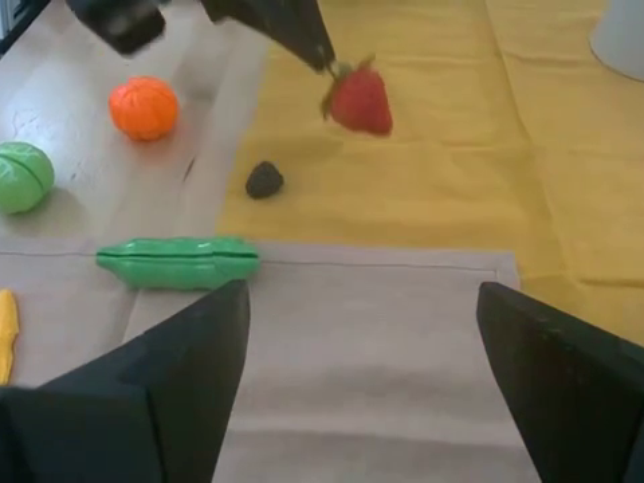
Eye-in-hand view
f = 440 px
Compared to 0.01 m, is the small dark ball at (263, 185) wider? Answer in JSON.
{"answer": true}

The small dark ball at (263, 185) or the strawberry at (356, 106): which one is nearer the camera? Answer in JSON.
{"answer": "strawberry"}

